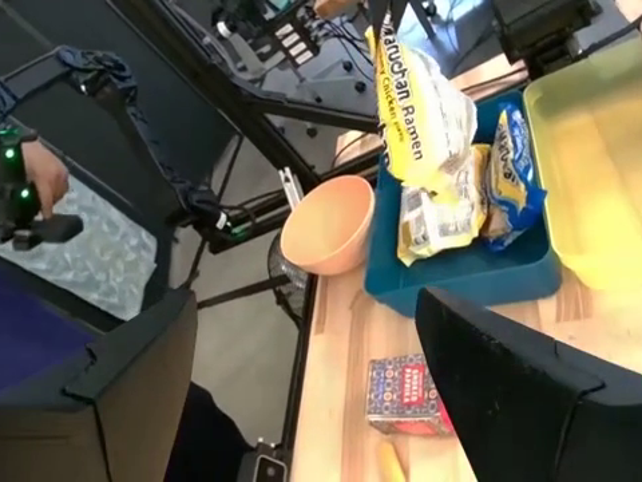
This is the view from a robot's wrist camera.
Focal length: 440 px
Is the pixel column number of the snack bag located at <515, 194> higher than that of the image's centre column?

yes

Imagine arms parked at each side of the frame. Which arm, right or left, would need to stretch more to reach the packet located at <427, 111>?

left

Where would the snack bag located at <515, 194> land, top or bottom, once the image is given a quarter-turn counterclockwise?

top

